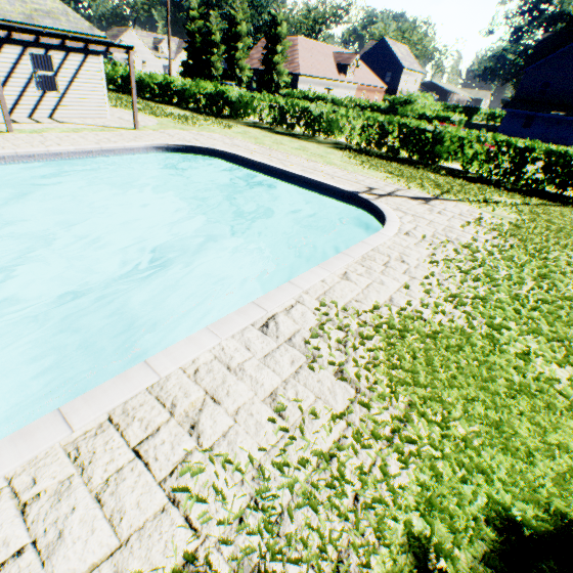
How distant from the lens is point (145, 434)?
2.88 m

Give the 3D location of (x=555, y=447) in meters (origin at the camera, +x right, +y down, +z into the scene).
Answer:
(2.58, 1.54, 3.36)

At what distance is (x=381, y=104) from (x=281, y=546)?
36.2 metres

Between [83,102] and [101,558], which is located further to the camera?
[83,102]

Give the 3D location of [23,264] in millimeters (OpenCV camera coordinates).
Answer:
(-7542, -646, 9003)

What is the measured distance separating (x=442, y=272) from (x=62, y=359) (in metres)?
7.68

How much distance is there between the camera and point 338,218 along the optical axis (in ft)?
35.6

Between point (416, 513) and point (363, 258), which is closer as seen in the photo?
point (416, 513)

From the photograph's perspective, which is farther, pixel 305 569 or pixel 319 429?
pixel 319 429

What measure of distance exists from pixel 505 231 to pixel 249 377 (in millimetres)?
8364

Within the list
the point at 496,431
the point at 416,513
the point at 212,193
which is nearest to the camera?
the point at 416,513

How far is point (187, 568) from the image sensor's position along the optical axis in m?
2.20

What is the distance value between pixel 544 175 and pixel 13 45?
2167 cm

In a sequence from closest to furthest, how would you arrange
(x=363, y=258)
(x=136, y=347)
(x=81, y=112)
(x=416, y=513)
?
(x=416, y=513), (x=363, y=258), (x=136, y=347), (x=81, y=112)

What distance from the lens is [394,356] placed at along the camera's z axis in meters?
4.15

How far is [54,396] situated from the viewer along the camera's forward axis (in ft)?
19.0

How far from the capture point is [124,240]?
11298 mm

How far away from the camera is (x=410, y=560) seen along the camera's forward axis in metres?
2.46

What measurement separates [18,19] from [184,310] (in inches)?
545

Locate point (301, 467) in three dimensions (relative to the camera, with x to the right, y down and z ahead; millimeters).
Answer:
(119, 1525, 2871)

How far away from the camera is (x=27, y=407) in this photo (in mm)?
5517

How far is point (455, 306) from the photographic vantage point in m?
5.32

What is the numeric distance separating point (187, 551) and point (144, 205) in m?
13.3
